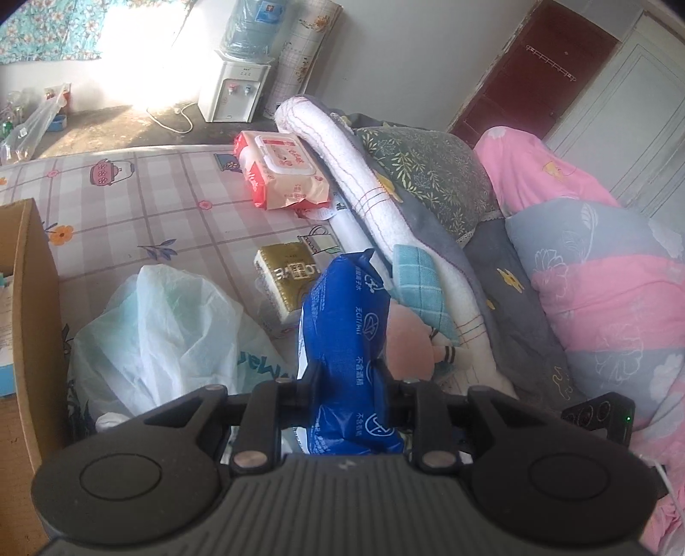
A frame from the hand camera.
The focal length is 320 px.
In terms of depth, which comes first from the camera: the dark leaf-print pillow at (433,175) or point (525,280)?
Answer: The dark leaf-print pillow at (433,175)
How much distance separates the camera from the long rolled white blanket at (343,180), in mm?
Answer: 469 mm
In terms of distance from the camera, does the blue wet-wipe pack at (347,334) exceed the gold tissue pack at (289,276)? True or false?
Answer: False
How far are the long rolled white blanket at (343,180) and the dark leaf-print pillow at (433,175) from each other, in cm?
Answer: 18.1 cm
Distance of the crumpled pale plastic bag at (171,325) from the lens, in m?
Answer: 0.186 m
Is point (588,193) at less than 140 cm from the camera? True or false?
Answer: True
